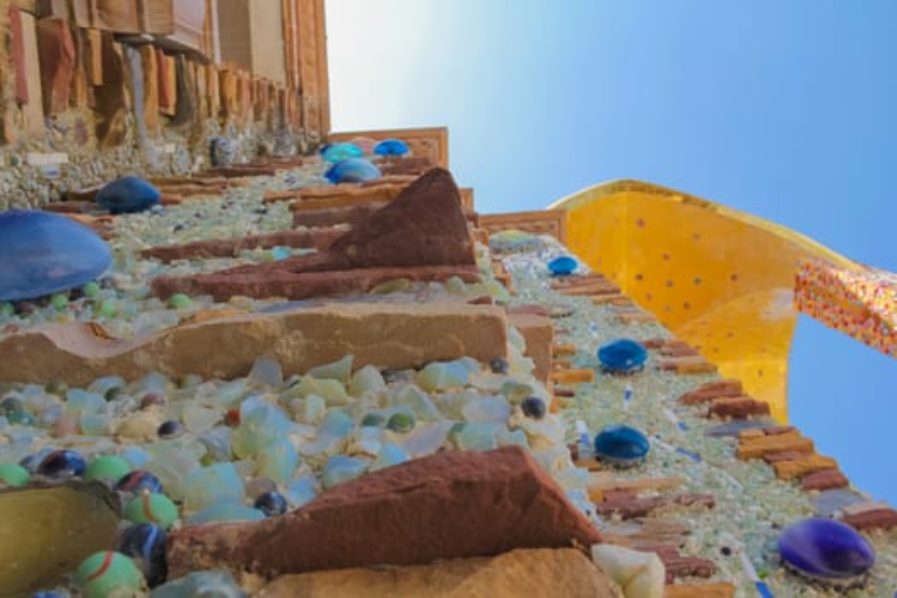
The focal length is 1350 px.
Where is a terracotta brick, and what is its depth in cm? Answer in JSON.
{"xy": [773, 445], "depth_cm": 82.5}
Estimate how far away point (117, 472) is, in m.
0.392
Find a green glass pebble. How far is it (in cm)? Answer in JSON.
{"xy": [152, 510], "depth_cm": 37.6}
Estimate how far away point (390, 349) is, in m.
0.457
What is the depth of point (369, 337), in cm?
45.9
